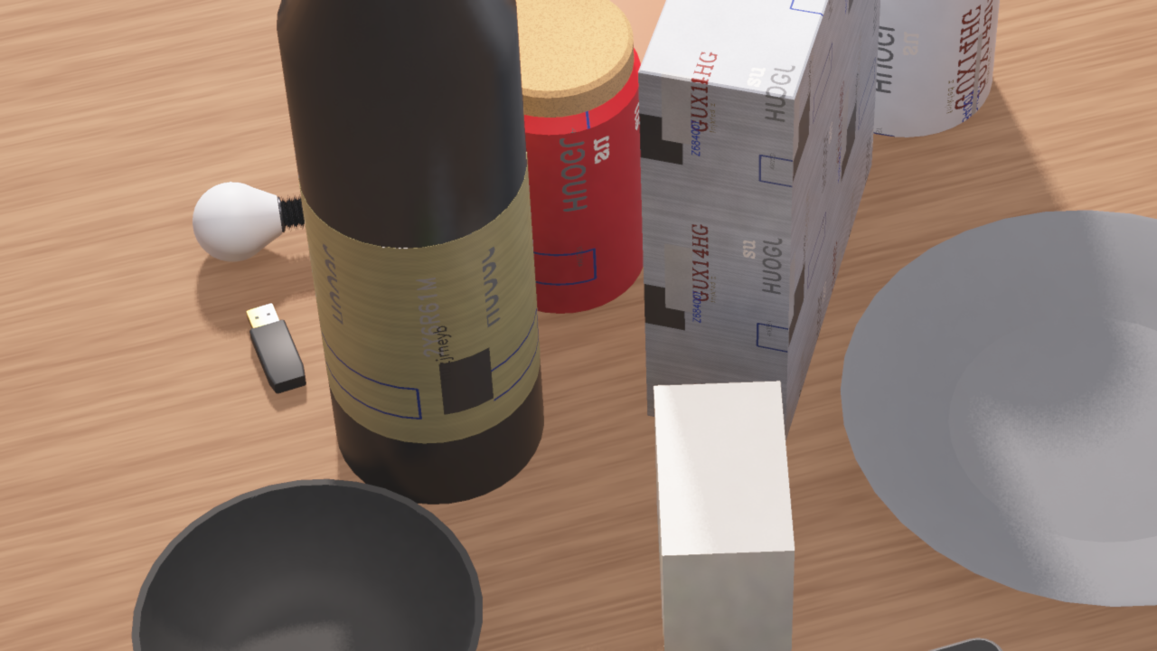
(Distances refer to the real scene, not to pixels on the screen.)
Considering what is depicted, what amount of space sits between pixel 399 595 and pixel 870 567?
189mm

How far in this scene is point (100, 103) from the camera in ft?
4.669

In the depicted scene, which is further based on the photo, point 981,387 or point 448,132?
point 981,387

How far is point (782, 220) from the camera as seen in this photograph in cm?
117.4

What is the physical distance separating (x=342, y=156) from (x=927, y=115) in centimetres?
35.7

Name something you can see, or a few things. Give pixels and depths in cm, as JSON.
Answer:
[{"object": "box", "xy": [750, 183], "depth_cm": 116.3}, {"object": "jar", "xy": [581, 151], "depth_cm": 124.6}]

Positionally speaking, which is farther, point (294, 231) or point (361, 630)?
point (294, 231)

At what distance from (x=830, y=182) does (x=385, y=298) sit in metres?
0.206

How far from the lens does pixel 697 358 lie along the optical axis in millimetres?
1249

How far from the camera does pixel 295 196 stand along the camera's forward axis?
137.9cm

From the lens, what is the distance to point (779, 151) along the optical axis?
114.6cm

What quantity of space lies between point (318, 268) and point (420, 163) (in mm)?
94

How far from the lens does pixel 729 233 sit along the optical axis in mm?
1188

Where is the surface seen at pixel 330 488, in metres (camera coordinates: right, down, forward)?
(-0.099, 0.065, 1.222)

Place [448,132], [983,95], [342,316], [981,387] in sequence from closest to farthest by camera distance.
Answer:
[448,132]
[342,316]
[981,387]
[983,95]

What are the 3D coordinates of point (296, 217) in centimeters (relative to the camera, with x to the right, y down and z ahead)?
(-12.4, -4.8, 134.4)

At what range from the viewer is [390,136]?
109.9cm

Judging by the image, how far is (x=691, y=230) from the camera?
1192mm
